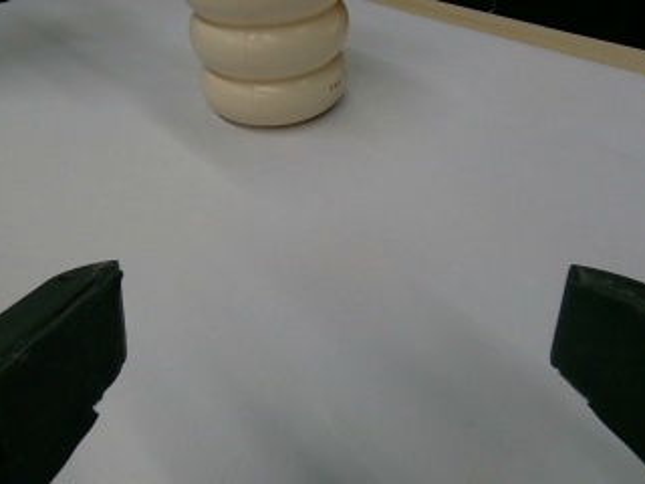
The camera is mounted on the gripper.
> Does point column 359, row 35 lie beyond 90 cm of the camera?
no
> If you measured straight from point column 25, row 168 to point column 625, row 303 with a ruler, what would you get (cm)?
31.9 cm
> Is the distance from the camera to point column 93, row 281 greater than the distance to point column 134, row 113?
no
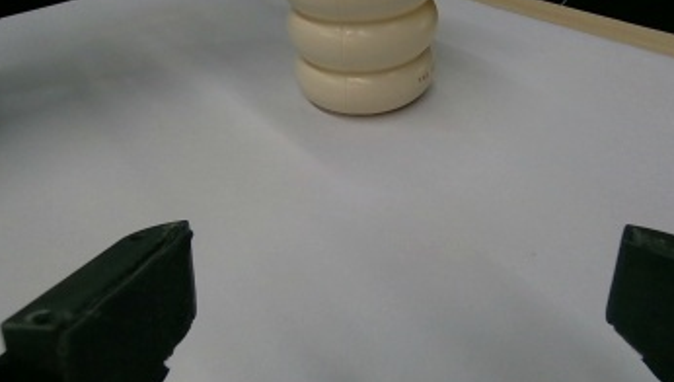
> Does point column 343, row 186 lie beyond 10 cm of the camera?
yes
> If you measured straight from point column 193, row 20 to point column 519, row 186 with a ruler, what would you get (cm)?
38.9 cm
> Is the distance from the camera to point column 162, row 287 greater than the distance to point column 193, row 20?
no
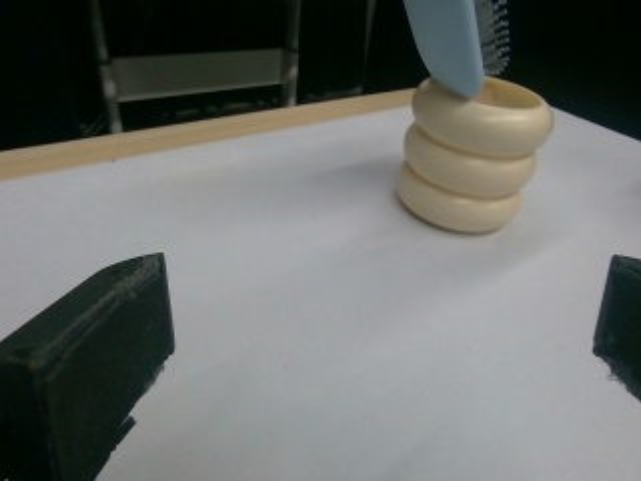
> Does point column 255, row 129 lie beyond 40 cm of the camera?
yes
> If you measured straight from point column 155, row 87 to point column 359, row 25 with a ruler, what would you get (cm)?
128.8 cm
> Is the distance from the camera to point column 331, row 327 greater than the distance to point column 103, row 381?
yes
